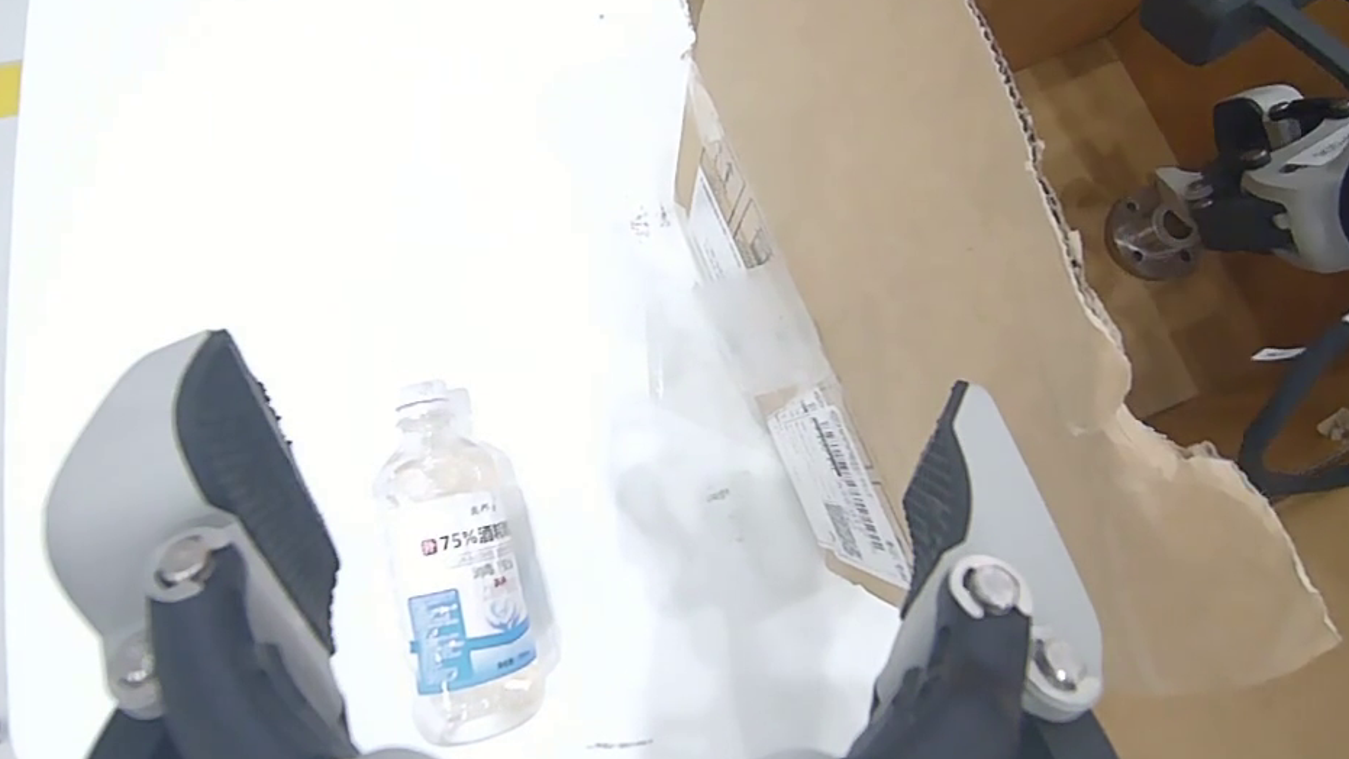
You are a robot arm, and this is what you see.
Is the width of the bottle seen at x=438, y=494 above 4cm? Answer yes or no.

Yes.

